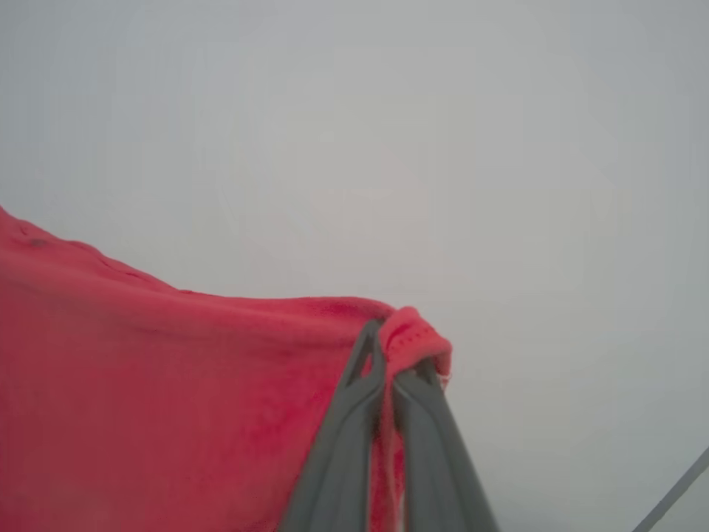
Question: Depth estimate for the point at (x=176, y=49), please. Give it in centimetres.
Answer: 52.4 centimetres

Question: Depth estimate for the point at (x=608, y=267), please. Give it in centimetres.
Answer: 36.1 centimetres

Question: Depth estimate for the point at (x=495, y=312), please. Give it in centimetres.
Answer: 41.2 centimetres

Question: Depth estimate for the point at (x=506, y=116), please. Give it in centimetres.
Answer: 42.4 centimetres

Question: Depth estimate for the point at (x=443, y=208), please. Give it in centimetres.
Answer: 38.9 centimetres

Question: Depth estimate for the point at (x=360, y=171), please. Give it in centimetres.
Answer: 44.1 centimetres

